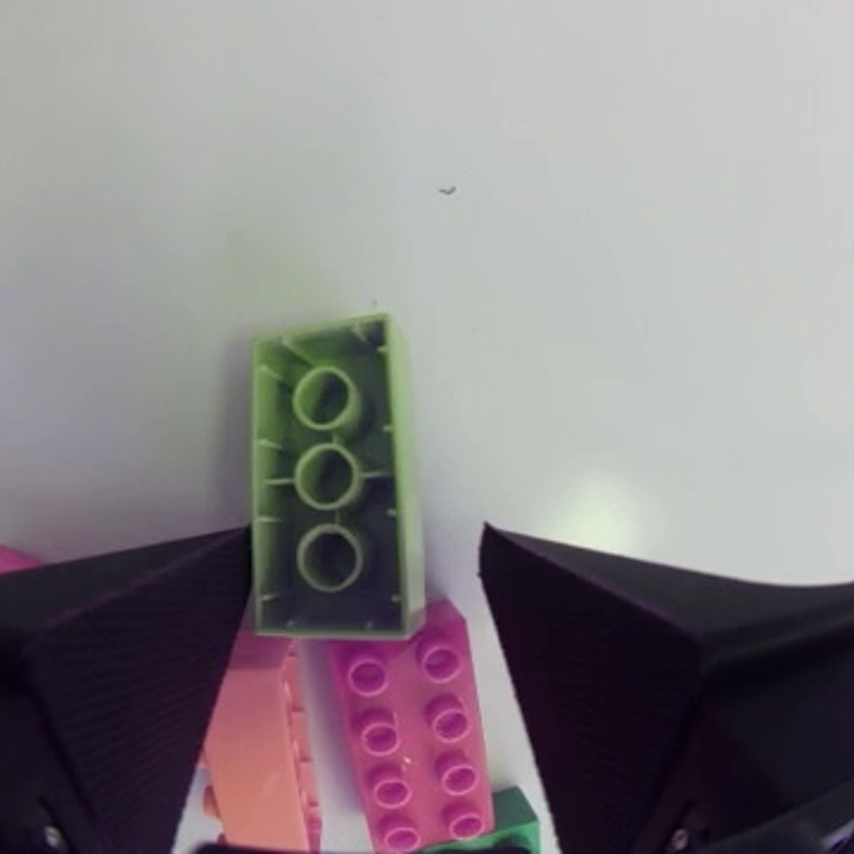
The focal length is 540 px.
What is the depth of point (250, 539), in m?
0.105
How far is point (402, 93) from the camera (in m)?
0.150
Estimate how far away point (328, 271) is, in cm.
14.0
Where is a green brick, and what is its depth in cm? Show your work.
Pixel: (330, 478)
Edge pixels: (332, 327), (338, 640)
Size in pixels = sqrt((338 - 332)**2 + (640 - 327)**2) = 313 px
True size ~ 6.5 cm
Depth = focal length * true size / size in pixels = 540 * 6.5 / 313 = 11.2 cm
